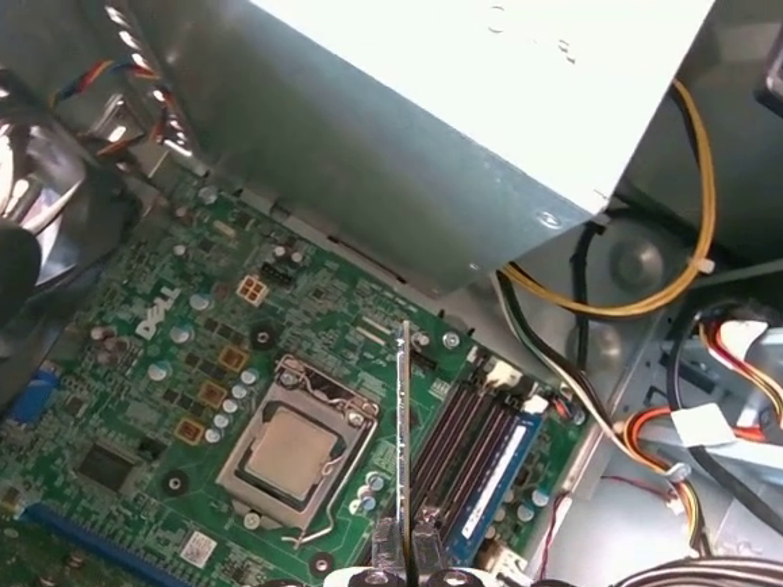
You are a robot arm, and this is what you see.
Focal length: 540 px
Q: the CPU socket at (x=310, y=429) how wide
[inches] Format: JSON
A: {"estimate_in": 1.9}
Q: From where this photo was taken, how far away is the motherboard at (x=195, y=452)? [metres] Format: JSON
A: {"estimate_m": 0.239}
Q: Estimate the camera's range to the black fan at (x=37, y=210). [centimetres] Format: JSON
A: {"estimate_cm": 15.8}
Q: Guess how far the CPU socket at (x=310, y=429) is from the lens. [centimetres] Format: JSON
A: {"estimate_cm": 24.1}
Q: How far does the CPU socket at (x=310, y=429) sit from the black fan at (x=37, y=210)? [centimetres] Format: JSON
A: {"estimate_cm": 13.6}
